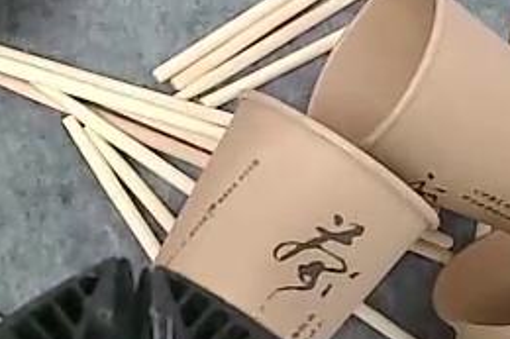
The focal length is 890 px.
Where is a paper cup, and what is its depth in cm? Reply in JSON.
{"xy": [293, 226], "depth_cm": 24.1}
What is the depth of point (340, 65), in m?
0.32
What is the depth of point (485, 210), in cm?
29.2
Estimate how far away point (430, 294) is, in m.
0.34
